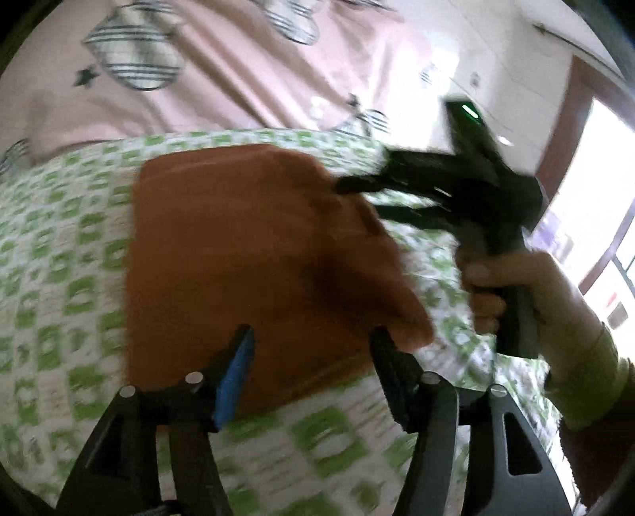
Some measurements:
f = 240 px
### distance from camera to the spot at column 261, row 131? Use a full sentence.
The distance from the camera to the spot at column 261, row 131 is 42.4 cm.

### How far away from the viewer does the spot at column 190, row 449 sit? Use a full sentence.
The range from the camera to the spot at column 190, row 449 is 4.4 cm.

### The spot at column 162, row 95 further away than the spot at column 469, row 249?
Yep.

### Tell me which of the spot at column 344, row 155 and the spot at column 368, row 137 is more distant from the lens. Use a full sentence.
Depth comparison of the spot at column 344, row 155 and the spot at column 368, row 137: the farther is the spot at column 368, row 137.

